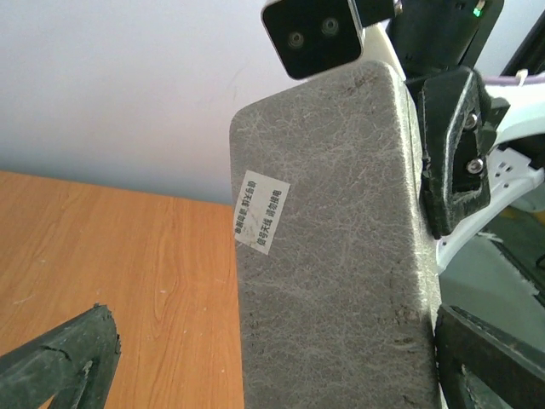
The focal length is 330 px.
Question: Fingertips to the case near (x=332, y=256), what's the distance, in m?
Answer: 0.027 m.

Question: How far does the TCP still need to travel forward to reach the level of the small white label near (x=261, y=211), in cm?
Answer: 3.2 cm.

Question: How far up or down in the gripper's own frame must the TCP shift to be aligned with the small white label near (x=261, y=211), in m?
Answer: Up: 0.021 m.

